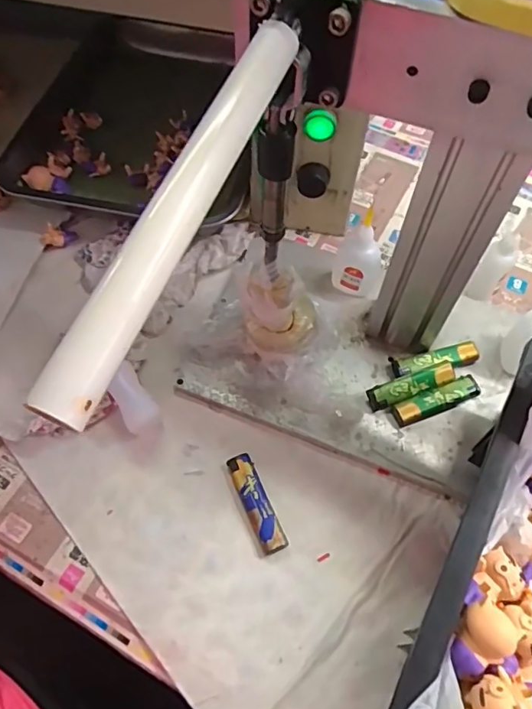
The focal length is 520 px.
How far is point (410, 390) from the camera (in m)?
0.459
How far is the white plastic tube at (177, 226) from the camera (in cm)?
19.8
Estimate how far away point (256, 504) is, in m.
0.417
